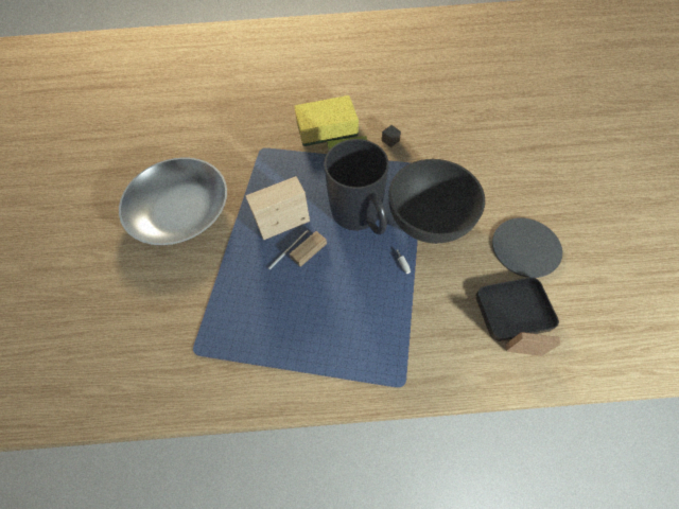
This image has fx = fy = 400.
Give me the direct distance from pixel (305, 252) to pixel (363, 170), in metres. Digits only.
0.150
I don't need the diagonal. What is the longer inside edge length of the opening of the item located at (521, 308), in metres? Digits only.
0.084
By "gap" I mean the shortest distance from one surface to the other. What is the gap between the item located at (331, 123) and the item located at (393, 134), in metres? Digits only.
0.041
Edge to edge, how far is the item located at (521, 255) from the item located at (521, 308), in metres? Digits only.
0.006
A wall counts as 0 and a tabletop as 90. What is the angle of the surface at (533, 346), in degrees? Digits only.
1
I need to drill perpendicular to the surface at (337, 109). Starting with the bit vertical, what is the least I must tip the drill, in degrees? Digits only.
0
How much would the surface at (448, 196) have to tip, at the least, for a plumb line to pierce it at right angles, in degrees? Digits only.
42
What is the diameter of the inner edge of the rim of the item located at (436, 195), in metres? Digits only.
0.124
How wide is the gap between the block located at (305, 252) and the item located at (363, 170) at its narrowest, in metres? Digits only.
0.035
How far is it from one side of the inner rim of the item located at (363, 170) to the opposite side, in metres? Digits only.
0.079
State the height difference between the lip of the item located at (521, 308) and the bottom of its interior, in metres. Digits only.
0.012
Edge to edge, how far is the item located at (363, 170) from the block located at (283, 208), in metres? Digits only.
0.031
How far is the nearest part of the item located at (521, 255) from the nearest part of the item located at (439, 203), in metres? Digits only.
0.044
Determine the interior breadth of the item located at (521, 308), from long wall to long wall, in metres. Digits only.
0.069
